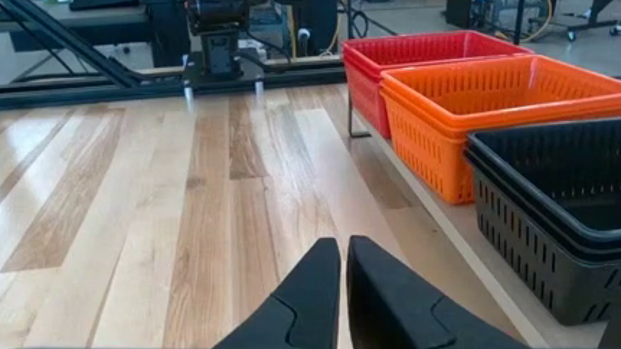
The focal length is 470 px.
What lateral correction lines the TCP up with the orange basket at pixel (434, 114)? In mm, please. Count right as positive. +85
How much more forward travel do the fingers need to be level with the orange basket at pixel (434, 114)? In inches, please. 8.8
